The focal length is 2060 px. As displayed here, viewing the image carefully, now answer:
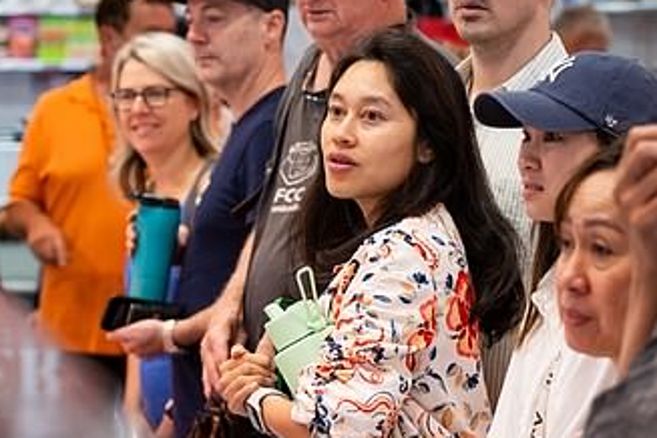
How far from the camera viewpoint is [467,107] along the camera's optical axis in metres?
3.58

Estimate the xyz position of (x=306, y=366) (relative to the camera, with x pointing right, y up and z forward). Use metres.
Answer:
(-0.04, -0.24, 3.35)

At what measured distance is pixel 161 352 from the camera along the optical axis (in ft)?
15.6

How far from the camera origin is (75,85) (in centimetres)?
661

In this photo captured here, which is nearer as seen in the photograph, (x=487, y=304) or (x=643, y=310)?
(x=643, y=310)

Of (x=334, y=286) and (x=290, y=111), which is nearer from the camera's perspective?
(x=334, y=286)

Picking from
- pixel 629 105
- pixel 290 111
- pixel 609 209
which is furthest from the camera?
pixel 290 111

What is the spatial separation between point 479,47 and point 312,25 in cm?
44

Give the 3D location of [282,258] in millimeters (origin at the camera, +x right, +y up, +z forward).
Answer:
(-88, -75, 3957)

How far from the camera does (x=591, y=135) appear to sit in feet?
10.1

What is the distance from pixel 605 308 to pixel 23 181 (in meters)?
4.11

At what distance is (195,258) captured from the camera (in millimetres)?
4740

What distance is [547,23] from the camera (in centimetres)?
399

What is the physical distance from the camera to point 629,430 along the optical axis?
1.86 meters

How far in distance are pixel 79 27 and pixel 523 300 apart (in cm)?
872

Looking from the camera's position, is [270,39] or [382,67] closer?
[382,67]

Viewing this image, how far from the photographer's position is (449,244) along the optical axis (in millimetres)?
3403

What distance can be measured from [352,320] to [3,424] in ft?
5.84

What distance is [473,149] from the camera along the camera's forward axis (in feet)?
11.7

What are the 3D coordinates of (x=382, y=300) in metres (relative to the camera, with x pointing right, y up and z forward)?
(0.09, -0.13, 3.27)

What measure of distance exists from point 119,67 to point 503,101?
271 cm

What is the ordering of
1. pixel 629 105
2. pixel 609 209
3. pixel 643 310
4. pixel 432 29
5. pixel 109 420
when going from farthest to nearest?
1. pixel 432 29
2. pixel 629 105
3. pixel 609 209
4. pixel 643 310
5. pixel 109 420

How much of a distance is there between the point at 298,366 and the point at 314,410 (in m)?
0.14
